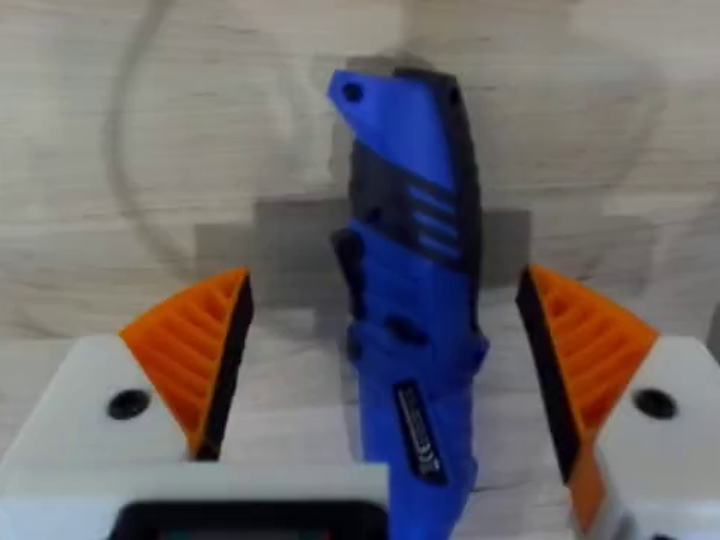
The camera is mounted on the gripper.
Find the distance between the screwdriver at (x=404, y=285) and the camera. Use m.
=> 0.195 m
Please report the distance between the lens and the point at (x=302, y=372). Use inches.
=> 9.9 in
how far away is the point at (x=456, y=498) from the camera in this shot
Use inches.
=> 8.9 in
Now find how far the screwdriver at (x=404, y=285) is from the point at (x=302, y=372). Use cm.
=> 8.2 cm
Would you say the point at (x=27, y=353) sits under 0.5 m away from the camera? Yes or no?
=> yes
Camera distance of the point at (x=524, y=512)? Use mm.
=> 287 mm
